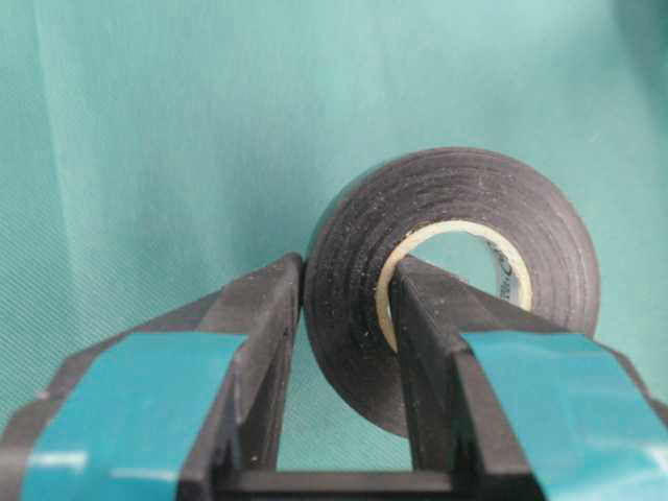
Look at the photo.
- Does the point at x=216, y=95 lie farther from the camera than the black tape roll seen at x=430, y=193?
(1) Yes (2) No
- (1) Yes
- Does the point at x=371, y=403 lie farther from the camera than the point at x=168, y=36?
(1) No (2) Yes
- (1) No
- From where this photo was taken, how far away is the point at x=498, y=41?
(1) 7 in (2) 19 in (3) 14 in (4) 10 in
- (4) 10 in
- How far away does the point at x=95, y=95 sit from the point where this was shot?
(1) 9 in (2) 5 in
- (1) 9 in
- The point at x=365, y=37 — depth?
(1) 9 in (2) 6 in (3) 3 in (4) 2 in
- (1) 9 in
